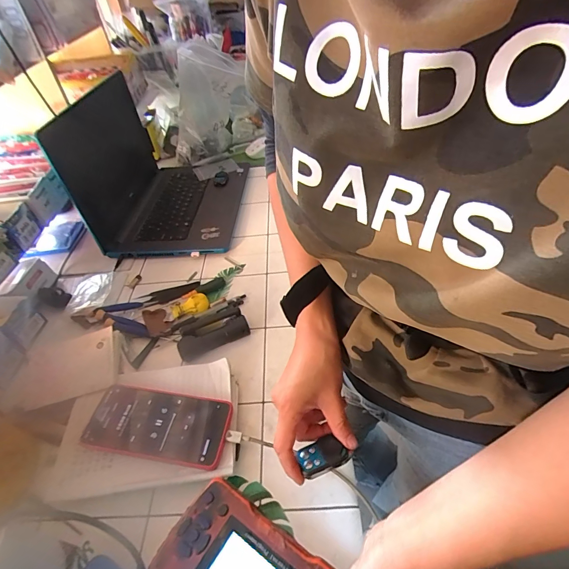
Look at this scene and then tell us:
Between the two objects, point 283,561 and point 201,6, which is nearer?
point 283,561

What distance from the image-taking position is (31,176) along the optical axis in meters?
0.59

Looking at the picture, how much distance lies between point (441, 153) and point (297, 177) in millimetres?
88

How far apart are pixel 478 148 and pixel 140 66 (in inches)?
39.18

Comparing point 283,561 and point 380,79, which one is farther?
point 283,561

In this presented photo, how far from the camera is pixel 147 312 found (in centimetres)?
55.4

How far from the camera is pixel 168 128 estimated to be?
3.260 feet

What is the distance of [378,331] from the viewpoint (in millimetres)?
317

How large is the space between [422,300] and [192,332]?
0.38 metres

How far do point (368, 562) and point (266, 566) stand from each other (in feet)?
0.38

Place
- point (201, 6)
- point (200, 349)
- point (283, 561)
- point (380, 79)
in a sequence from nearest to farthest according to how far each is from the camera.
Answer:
point (380, 79) → point (283, 561) → point (200, 349) → point (201, 6)

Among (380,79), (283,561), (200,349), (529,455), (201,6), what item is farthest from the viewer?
(201,6)

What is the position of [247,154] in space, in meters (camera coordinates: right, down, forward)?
(-0.097, -0.341, 0.926)

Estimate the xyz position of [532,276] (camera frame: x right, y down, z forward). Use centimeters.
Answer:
(9.9, -0.3, 14.1)

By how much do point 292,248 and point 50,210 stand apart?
464 millimetres

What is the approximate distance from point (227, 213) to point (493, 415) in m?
0.59

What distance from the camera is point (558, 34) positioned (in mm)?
125

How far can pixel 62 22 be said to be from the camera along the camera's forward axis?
0.70 meters

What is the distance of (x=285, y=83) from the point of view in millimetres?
210

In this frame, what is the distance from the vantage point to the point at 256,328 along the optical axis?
526mm

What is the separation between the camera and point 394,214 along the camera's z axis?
19.4 cm

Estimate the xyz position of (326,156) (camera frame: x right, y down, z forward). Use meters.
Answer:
(0.024, -0.074, 0.205)

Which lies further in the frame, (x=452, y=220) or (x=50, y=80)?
(x=50, y=80)
